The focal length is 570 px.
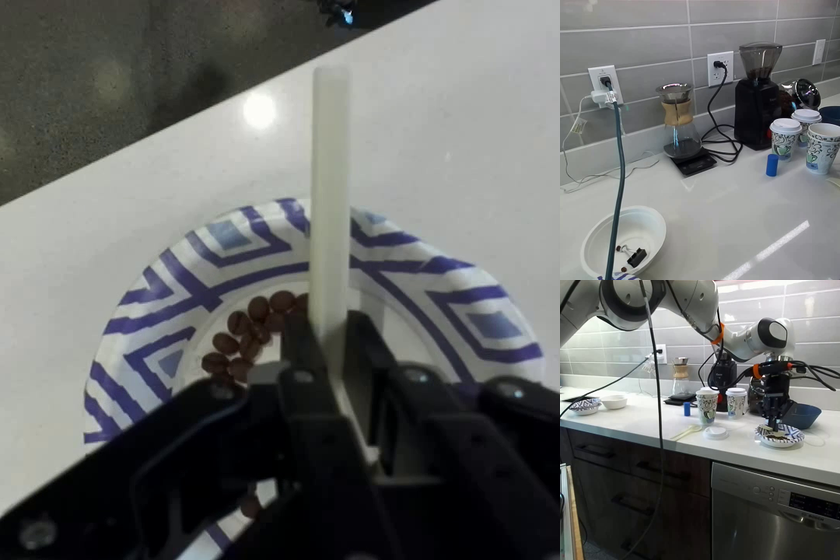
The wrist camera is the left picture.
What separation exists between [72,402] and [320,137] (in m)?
0.15

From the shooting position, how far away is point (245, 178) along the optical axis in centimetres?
22.2

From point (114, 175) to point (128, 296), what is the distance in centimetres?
7.0

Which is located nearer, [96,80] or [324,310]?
[324,310]

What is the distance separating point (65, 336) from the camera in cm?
22.7

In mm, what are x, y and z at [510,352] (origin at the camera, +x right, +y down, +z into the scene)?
(69, 22, 179)

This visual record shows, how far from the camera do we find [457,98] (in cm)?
21.5

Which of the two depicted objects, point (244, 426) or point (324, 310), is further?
point (324, 310)

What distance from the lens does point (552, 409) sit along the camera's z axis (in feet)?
0.39

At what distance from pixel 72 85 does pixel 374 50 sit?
1107mm

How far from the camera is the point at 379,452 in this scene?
0.456ft

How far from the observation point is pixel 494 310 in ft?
0.58

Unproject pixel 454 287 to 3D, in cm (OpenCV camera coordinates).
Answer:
(5.2, 0.3, 17.9)

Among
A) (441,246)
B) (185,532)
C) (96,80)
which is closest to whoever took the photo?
(185,532)

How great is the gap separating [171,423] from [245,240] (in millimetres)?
85

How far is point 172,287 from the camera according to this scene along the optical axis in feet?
0.61

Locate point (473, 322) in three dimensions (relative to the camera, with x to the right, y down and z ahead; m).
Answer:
(0.059, 0.013, 0.182)

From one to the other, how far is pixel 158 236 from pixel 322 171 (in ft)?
0.31

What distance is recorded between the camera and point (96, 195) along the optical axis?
22.9 cm

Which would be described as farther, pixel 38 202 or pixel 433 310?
pixel 38 202

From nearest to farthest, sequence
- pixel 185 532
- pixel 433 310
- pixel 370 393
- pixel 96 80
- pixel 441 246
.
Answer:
pixel 185 532
pixel 370 393
pixel 433 310
pixel 441 246
pixel 96 80

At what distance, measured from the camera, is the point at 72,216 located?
230mm

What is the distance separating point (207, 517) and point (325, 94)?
10.6 cm
